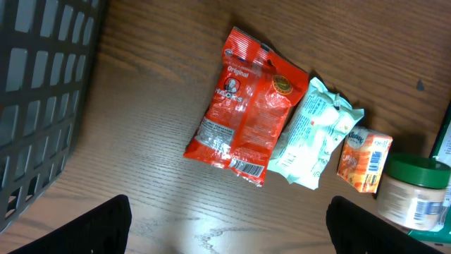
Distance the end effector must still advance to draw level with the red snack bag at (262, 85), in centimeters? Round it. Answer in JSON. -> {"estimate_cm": 18}
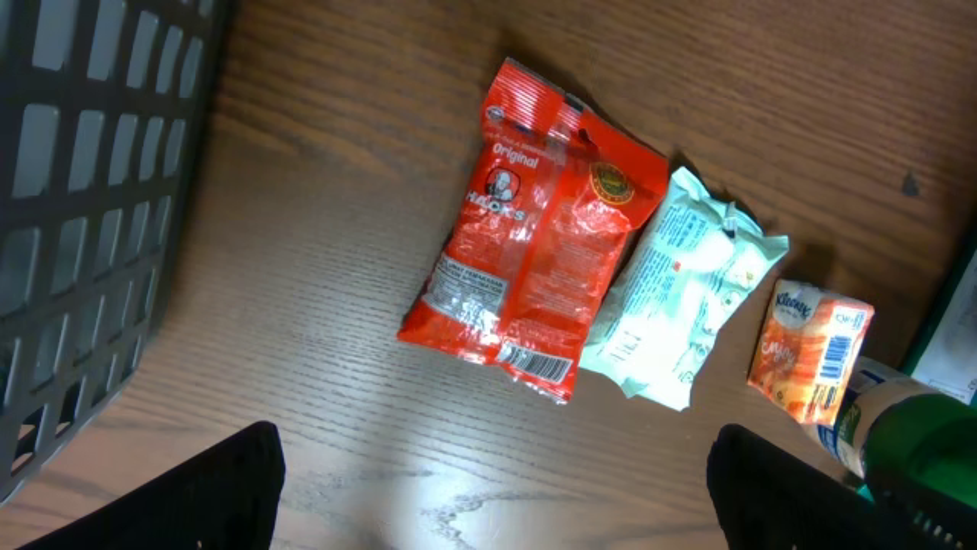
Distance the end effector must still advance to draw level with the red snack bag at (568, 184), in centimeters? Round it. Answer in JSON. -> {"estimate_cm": 18}
